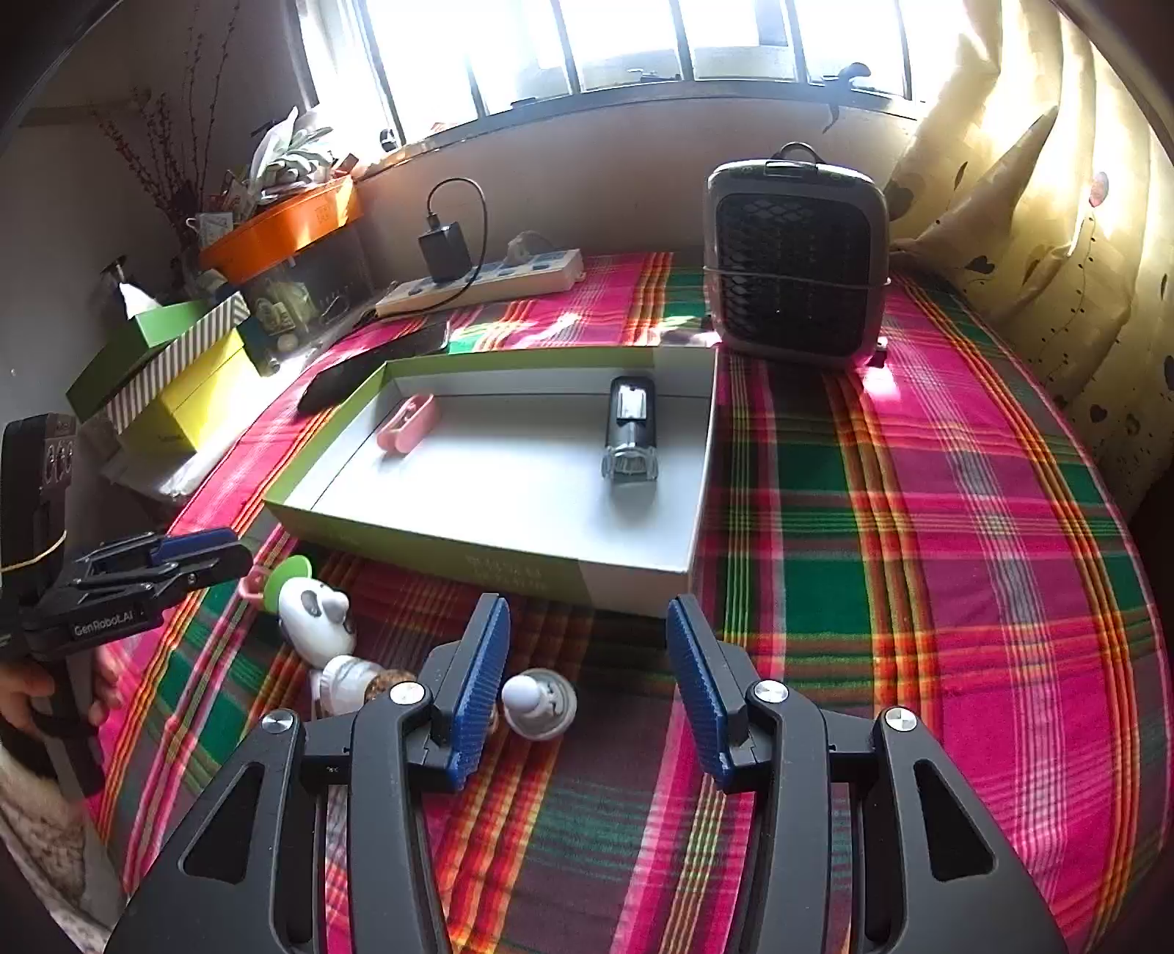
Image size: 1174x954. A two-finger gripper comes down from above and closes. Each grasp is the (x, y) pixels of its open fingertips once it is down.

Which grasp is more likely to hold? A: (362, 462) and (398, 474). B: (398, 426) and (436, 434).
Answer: B

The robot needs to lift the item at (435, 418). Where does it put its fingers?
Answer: [[392, 461], [448, 404]]

